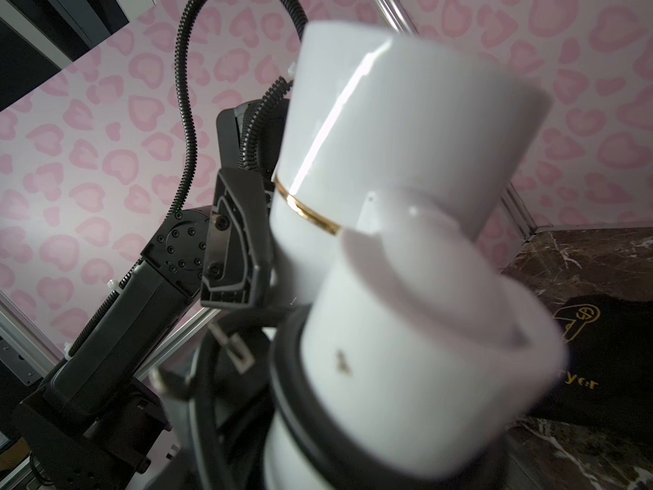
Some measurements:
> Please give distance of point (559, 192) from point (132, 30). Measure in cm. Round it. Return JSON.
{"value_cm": 101}
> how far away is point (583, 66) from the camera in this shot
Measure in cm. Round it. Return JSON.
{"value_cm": 49}
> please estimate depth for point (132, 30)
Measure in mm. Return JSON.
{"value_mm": 563}
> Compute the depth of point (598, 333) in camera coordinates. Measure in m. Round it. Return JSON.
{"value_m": 0.36}
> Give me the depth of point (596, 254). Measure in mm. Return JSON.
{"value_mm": 557}
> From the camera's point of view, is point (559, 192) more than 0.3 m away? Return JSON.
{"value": true}
